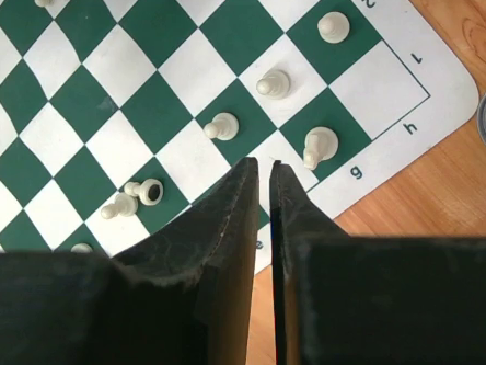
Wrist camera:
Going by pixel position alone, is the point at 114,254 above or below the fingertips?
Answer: Below.
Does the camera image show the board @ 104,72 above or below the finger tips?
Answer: Above.
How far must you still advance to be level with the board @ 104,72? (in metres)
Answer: 0.124 metres.
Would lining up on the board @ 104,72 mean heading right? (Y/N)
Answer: N.
